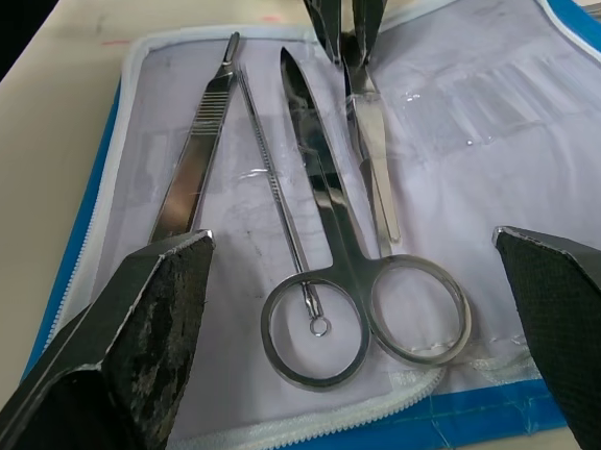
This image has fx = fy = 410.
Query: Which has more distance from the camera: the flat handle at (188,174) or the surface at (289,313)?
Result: flat handle at (188,174)
